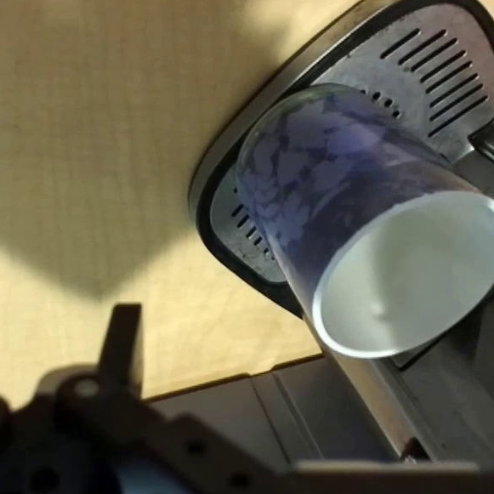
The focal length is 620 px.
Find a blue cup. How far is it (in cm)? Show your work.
Location: (401, 258)
Edges: (245, 139), (462, 316)
Apparent span = √((462 - 245)² + (316 - 139)²) = 280 px
Real span ≈ 12.0 cm
Depth = focal length × real span / apparent span = 620 × 12.0 / 280 = 26.6 cm
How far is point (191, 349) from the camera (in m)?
0.387
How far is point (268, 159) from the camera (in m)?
0.273
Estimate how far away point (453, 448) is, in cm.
25.0
